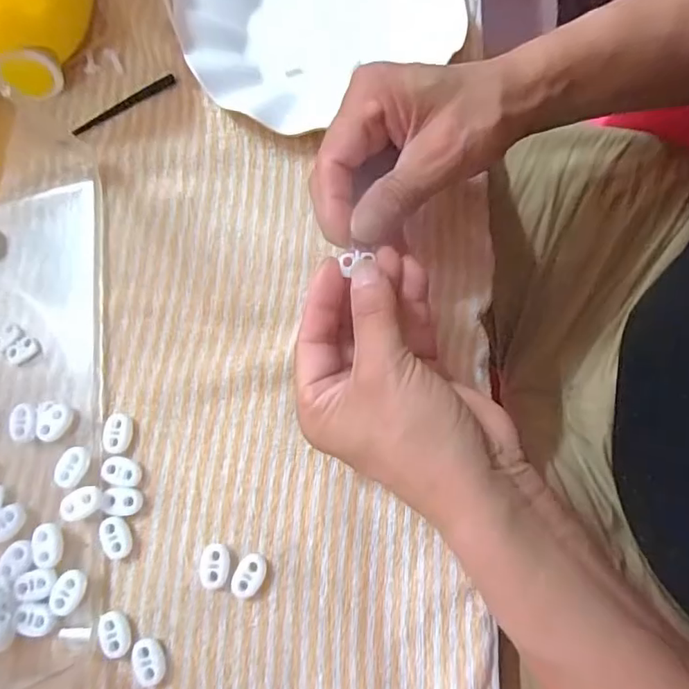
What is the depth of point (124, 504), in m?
0.287
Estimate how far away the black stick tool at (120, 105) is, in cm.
35.0
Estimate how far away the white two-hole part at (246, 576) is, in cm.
28.0
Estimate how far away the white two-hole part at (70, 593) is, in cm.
27.3
